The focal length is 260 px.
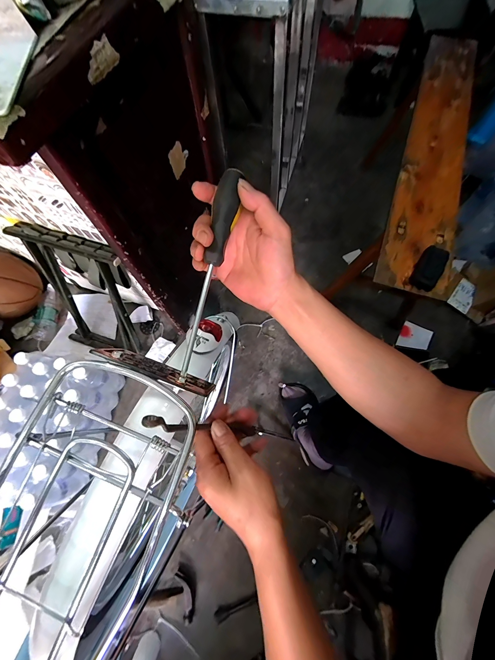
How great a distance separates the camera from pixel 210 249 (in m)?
0.27

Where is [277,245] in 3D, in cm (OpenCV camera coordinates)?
(3.1, -8.8, 27.3)

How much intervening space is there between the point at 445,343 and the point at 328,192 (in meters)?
0.76

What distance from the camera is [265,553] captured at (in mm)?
253

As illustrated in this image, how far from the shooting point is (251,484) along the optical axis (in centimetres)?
26.3

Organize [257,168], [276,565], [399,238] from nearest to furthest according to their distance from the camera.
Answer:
[276,565], [399,238], [257,168]

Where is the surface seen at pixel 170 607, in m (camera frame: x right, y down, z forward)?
(-0.205, 0.740, 0.701)

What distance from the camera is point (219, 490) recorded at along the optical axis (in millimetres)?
260

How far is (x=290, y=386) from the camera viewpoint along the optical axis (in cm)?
86.1

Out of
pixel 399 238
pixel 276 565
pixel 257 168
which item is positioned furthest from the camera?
pixel 257 168

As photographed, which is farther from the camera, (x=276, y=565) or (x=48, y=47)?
(x=48, y=47)

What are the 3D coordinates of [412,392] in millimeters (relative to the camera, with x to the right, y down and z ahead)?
(186, 70, 297)

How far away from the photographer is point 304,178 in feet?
4.00

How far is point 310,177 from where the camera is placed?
1.16m

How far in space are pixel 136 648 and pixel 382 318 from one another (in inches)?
47.04

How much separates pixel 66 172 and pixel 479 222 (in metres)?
1.27

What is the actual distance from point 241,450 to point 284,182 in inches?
40.11

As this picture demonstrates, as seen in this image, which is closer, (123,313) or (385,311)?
(123,313)

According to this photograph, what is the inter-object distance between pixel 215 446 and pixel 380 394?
7.80 inches

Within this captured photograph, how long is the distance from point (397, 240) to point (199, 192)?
52.5 cm

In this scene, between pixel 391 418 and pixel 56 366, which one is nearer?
pixel 391 418

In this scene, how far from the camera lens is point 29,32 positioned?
29.6 cm

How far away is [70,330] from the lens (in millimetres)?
971
